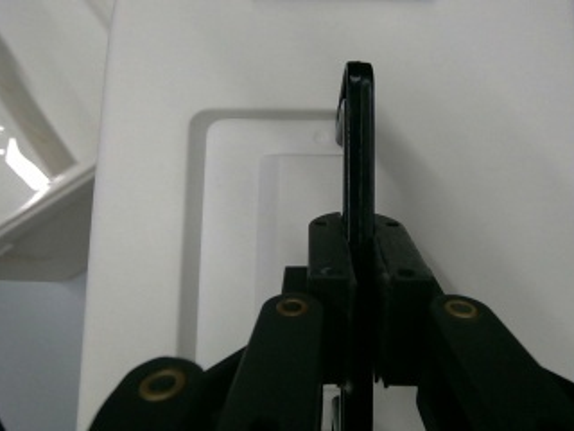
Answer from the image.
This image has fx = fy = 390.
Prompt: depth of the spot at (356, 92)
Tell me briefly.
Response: Along the camera's viewing axis, the spot at (356, 92) is 8.0 cm out.

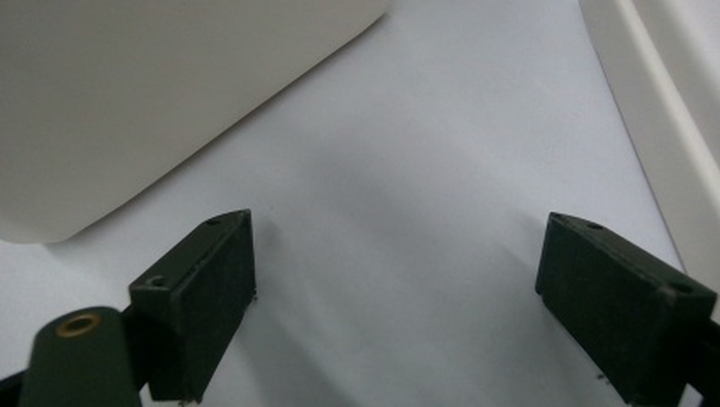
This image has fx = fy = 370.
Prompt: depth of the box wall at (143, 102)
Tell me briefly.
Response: Along the camera's viewing axis, the box wall at (143, 102) is 9.5 cm out.

